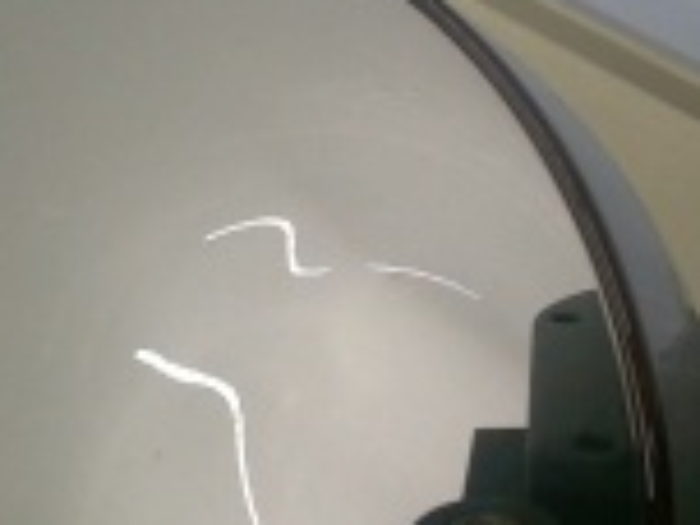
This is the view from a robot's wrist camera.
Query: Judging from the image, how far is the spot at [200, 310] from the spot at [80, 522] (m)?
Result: 0.044
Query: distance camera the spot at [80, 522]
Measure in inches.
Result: 7.5
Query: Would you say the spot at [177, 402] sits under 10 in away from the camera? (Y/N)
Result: Y
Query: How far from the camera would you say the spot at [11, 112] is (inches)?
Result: 6.4
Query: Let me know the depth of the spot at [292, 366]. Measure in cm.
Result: 18.1
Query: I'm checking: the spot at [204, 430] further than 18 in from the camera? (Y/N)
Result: N
